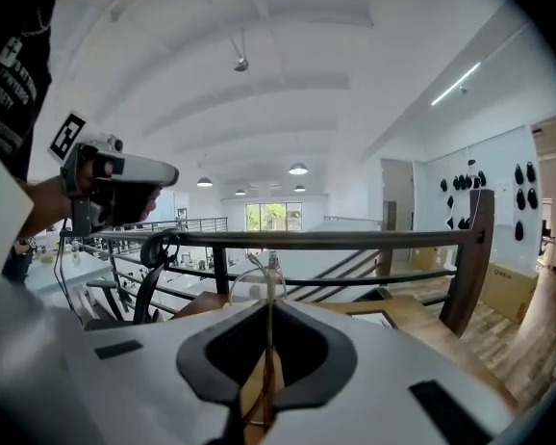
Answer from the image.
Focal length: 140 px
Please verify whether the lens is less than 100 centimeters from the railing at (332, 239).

Yes

